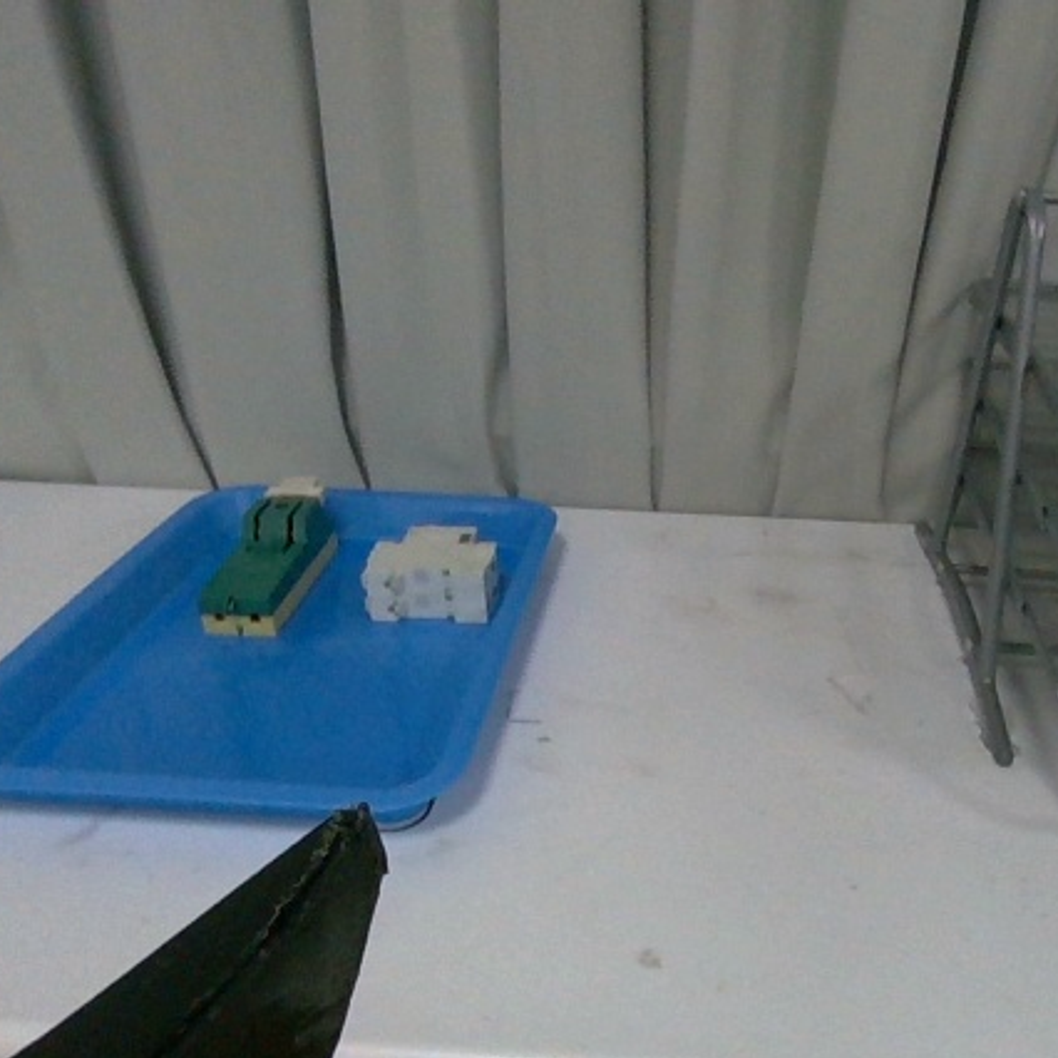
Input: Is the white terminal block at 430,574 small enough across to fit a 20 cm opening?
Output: yep
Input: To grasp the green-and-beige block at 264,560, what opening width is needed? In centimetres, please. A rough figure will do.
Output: 6 cm
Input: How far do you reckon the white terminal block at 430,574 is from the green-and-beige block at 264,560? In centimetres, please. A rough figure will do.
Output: 12 cm
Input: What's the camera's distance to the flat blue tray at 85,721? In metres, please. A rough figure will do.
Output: 0.53 m
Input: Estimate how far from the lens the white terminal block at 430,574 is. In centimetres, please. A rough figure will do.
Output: 61 cm
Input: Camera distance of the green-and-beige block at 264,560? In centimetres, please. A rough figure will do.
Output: 64 cm
